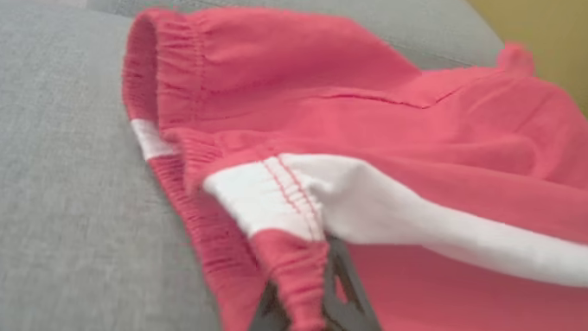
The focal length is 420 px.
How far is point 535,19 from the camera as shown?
0.646m

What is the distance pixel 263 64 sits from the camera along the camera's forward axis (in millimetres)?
193

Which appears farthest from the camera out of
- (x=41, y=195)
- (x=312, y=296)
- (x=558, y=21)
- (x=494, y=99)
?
(x=558, y=21)

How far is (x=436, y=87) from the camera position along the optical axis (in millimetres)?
241

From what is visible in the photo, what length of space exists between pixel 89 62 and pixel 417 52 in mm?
395

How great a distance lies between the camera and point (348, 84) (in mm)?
227

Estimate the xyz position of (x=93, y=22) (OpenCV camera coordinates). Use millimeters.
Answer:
(-121, -86, 270)

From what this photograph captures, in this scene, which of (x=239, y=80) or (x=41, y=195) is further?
(x=239, y=80)

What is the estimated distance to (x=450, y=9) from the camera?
0.619 meters

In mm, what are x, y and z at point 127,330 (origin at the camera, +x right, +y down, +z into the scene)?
(-50, 50, 124)

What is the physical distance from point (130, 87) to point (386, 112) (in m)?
0.121

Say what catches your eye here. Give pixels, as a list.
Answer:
- garment (364, 143)

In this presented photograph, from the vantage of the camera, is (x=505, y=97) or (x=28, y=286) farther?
(x=505, y=97)

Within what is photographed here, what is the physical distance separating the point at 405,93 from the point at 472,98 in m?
0.036

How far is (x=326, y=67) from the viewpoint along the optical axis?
0.217 m

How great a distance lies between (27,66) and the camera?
214 mm

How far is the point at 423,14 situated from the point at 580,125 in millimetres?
375

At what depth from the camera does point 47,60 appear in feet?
0.730
